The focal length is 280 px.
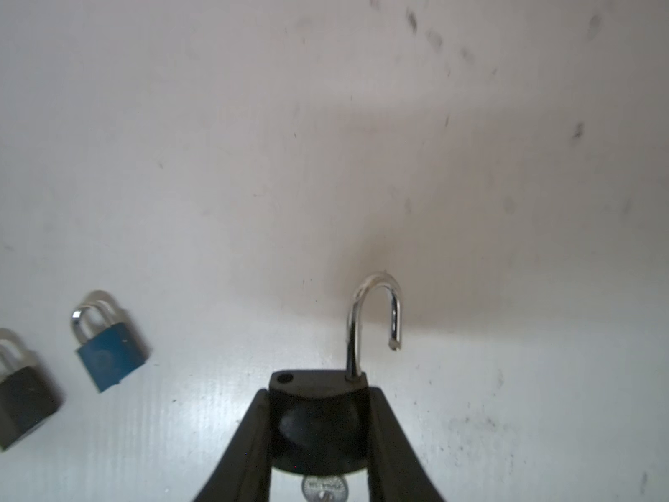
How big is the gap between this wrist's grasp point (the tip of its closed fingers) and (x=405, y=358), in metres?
0.063

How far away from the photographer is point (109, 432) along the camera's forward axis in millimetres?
148

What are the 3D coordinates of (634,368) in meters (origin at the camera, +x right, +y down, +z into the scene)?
(0.142, 0.052, 0.142)

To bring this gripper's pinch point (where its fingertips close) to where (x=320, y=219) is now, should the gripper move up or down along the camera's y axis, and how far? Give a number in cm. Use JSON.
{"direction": "up", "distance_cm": 6.3}

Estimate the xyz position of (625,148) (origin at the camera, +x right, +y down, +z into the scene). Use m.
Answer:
(0.135, -0.045, 0.137)

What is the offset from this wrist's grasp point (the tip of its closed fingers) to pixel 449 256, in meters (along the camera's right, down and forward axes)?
(0.062, -0.046, 0.046)

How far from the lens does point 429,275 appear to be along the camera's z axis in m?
0.141

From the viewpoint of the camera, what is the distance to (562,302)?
0.141 meters

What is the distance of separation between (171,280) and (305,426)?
10.3cm

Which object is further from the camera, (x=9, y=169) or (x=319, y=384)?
(x=9, y=169)

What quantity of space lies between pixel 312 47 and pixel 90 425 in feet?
0.726

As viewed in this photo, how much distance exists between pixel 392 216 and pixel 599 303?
4.11 inches

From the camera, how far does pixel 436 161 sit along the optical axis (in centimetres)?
13.9

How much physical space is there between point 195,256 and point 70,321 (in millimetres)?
78

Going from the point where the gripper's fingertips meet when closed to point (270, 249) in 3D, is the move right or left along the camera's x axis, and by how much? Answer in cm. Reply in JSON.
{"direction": "left", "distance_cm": 2.7}

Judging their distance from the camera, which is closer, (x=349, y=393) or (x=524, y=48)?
(x=349, y=393)

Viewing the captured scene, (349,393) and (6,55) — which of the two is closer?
(349,393)

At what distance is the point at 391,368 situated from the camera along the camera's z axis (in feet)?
0.472

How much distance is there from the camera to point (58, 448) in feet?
0.490

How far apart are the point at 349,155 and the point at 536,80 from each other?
9.4 cm

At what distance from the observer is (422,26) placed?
0.136 meters

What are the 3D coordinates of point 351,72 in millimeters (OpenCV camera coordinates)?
(8, -83, 138)

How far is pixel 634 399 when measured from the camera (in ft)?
0.468

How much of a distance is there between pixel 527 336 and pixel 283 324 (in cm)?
11.9

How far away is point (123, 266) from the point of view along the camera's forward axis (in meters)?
0.144
